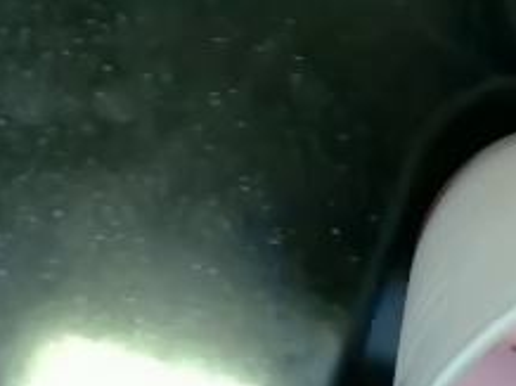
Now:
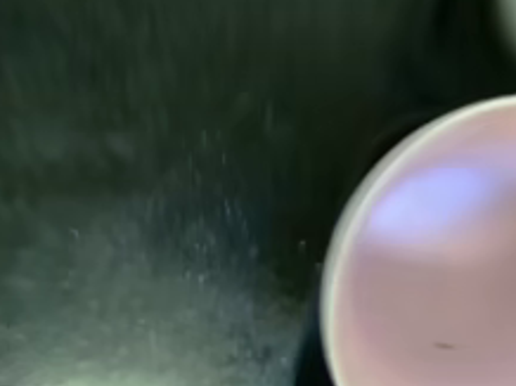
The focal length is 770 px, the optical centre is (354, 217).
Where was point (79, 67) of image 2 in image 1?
[59, 6]
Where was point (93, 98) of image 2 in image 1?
[77, 46]
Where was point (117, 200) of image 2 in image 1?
[108, 174]
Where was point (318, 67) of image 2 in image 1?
[359, 11]
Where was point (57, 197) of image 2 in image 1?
[35, 170]
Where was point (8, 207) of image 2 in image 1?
out of view
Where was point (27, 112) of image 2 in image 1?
out of view
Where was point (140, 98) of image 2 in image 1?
[136, 47]
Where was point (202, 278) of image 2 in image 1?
[212, 271]
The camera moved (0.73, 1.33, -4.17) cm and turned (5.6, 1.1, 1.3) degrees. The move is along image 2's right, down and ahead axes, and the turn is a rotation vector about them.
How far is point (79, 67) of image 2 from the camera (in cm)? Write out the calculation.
Match in image 1: (59, 6)
Lens distortion: small
Without the rotation = (59, 6) rotated by (-5.6, -1.1, -1.3) degrees = (45, 91)
Disparity in x = 45 - 79 = -34 px
Pixels from centre = 45 - 354 = -309 px
Depth = (focal length × move right - pixels from centre × move ahead) / disparity = (770 × 0.73 - (-309) × (-4.17)) / (-34) = (562.1 - 1288.53) / (-34) = -726.43 / (-34) = 21.4 cm
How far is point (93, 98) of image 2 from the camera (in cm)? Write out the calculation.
Match in image 1: (77, 46)
Lens distortion: small
Without the rotation = (77, 46) rotated by (-5.6, -1.1, -1.3) degrees = (62, 129)
Disparity in x = 62 - 93 = -31 px
Pixels from centre = 62 - 354 = -292 px
Depth = (focal length × move right - pixels from centre × move ahead) / disparity = (770 × 0.73 - (-292) × (-4.17)) / (-31) = (562.1 - 1217.64) / (-31) = -655.54 / (-31) = 21.1 cm
